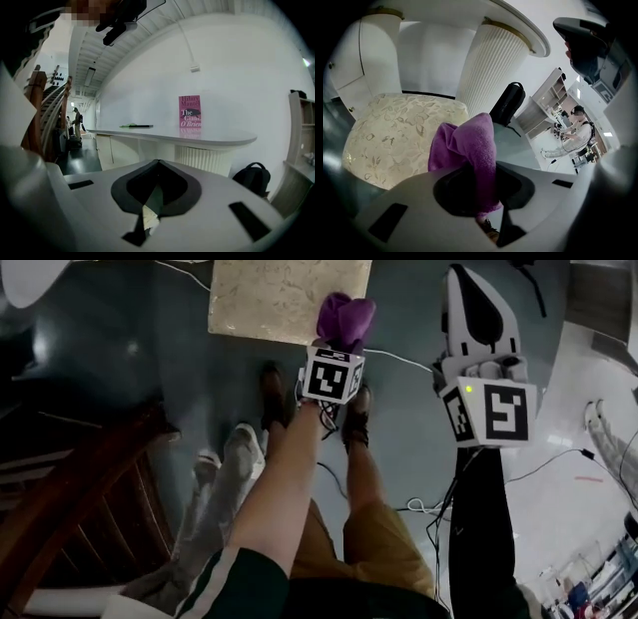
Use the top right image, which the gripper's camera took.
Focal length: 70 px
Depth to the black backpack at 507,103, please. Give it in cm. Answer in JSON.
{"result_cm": 72.7}

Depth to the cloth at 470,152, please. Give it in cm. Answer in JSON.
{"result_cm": 8.3}

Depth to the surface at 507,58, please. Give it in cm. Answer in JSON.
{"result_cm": 23.2}

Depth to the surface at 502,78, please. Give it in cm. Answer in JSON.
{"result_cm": 31.3}

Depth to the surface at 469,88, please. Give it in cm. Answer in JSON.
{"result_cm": 36.6}

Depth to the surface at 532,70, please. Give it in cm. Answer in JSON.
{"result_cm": 66.1}

